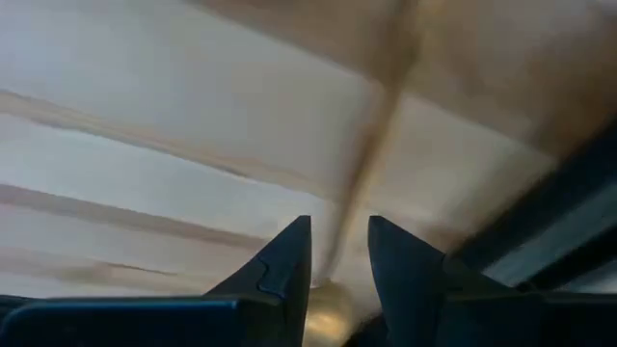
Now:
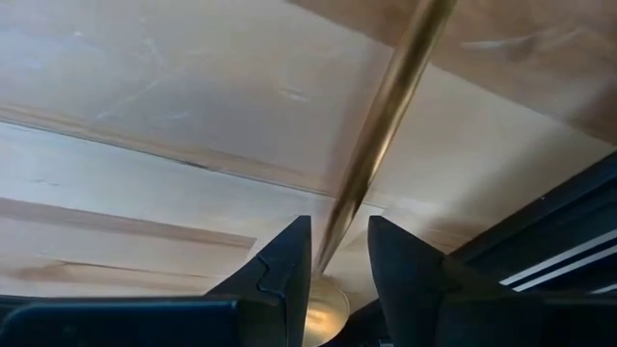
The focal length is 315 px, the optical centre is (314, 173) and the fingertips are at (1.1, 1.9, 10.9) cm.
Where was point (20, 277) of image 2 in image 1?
[67, 278]
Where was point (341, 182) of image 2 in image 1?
[344, 191]
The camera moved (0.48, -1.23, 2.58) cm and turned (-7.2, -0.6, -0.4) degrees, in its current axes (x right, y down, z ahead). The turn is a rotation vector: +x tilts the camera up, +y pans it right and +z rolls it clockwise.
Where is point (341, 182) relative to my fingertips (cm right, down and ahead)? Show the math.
Same point in image 1: (344, 191)
Lens distortion: small
Corrected for the turn = (344, 191) rotated by (7.2, 0.6, 0.4) degrees = (347, 152)
Parallax in y = 152 - 182 = -30 px
Pixels from centre = 152 - 173 = -21 px
Depth = (focal length × move down - pixels from centre × move ahead) / parallax = (315 × (-1.23) - (-21) × 2.58) / (-30) = (-387.45 - (-54.18)) / (-30) = -333.27 / (-30) = 11.1 cm
Right of the camera = (x - centre x) × depth / focal length = (341 - 314) × 11.1 / 315 = 1.0 cm
Down from the camera = (y - centre y) × depth / focal length = (182 - 173) × 11.1 / 315 = 0.3 cm
From the fingertips = (right, down, depth) - fingertips = (1.0, 0.3, 11.1) - (1.1, 1.9, 10.9) = (-0.1, -1.6, 0.2) cm
If I closed now, would that point be between the fingertips? maybe
